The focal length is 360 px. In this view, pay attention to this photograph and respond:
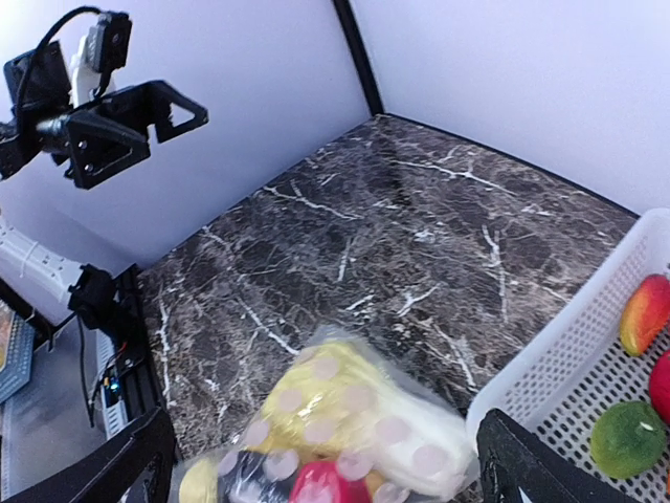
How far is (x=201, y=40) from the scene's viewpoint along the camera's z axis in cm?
61.2

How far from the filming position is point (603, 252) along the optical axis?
0.386m

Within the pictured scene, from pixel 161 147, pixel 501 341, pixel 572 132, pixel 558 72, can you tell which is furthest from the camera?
pixel 161 147

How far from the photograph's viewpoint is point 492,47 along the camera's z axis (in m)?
0.492

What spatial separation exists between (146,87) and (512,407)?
454 millimetres

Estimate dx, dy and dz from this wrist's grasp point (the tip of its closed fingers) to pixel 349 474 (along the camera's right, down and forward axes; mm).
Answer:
(19, 124, 155)

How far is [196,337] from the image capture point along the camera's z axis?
0.536 metres

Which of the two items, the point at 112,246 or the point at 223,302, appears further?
the point at 112,246

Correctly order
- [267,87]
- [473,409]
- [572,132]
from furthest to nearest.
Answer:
[267,87]
[572,132]
[473,409]

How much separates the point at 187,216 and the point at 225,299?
0.959ft

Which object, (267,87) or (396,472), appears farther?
(267,87)

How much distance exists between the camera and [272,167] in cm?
82.6

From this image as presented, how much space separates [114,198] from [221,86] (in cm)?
32.8

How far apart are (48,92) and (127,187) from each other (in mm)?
435

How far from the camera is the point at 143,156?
0.244 m

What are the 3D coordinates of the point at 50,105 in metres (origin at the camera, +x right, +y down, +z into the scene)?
(-0.279, -0.149, 0.269)

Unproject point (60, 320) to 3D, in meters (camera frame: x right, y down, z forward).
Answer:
(-0.646, 0.165, 0.699)

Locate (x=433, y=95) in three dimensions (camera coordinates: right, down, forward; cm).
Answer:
(23.3, -33.5, 69.6)

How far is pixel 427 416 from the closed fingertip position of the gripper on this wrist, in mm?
209

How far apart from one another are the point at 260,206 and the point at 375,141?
0.947 ft

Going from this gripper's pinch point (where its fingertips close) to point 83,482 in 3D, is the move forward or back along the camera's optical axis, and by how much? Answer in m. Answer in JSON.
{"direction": "back", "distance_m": 0.042}

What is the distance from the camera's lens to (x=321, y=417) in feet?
0.942

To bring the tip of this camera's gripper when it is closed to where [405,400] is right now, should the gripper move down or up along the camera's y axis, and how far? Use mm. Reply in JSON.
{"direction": "down", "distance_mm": 73}

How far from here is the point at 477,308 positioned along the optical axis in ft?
1.347

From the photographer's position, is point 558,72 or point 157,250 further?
point 157,250

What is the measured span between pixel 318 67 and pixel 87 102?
2.048 feet

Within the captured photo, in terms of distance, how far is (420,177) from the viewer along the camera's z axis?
2.038 feet
